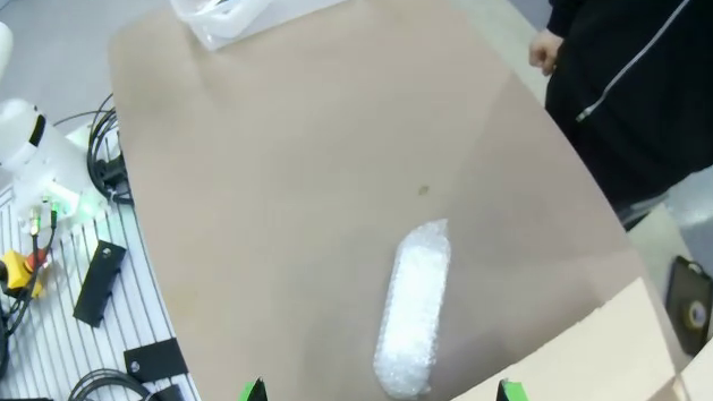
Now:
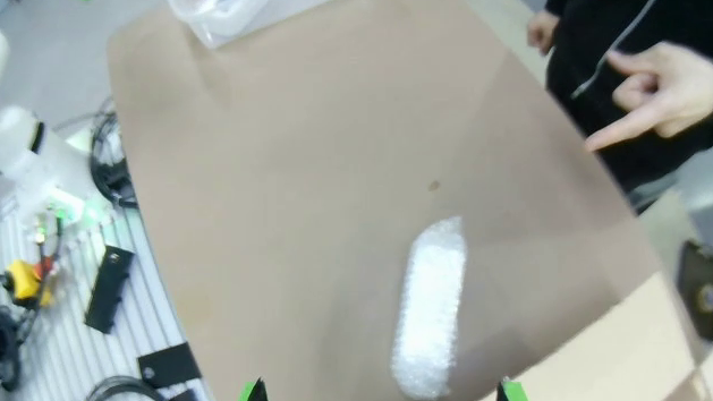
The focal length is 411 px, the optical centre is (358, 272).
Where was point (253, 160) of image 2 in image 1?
[246, 160]
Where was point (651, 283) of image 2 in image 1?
[635, 287]
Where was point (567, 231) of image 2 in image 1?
[552, 238]
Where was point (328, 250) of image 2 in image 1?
[316, 250]
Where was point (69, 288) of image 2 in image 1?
[60, 281]
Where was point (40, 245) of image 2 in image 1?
[34, 237]
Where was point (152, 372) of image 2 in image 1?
[138, 366]
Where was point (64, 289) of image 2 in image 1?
[55, 282]
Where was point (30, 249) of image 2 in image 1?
[23, 241]
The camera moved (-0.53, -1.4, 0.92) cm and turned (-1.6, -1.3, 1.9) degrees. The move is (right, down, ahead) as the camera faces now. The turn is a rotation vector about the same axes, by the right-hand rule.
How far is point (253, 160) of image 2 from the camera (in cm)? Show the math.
Same point in image 1: (246, 160)
Lens distortion: small
Without the rotation = (246, 160) rotated by (1.6, 1.3, -1.9) degrees = (251, 152)
Parallax in y = 152 - 160 = -8 px, too small to triangulate
Depth by eye ≈ 51.5 cm
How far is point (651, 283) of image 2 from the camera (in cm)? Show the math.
Same point in image 1: (635, 287)
Lens distortion: too large to triangulate
Depth by eye ≈ 33.0 cm
